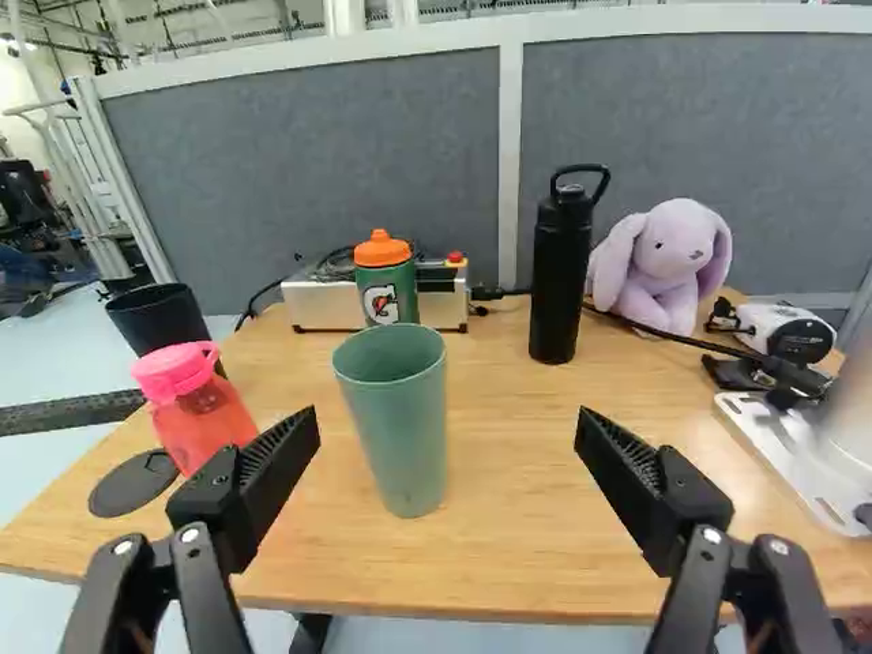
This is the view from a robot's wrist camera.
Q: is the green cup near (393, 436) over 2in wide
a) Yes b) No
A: a
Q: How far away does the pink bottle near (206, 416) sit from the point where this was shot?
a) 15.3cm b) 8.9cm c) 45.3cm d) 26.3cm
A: d
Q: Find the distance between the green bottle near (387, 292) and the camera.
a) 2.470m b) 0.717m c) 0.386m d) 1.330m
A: c
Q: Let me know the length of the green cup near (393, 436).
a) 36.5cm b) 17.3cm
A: b
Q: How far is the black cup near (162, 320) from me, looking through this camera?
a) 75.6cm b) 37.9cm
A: b
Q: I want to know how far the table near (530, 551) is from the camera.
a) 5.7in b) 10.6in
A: b
